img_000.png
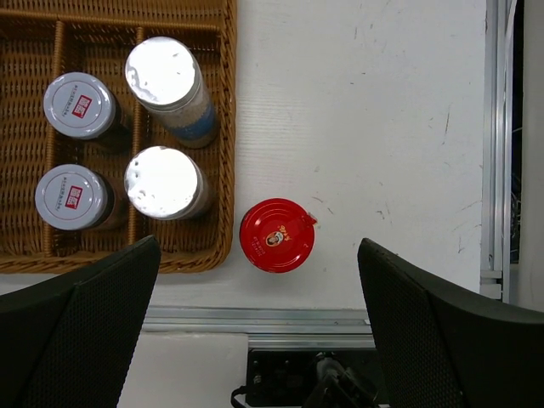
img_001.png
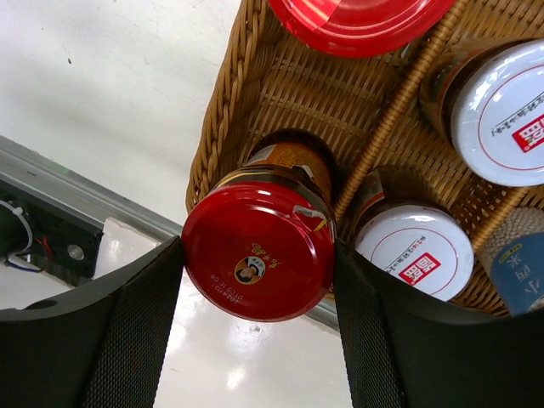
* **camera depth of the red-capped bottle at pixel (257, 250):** 5.2 inches.
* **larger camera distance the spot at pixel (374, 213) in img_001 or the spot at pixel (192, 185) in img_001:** The spot at pixel (192, 185) in img_001.
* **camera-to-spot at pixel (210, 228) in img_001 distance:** 5.3 inches.
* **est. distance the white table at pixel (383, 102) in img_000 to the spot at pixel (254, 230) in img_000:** 10.9 inches.
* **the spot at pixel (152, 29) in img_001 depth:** 10.0 inches.
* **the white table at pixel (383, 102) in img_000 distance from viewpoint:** 17.5 inches.
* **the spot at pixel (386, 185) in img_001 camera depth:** 8.4 inches.
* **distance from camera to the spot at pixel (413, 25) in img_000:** 17.7 inches.
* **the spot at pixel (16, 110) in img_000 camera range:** 15.4 inches.
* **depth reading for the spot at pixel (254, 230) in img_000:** 11.4 inches.
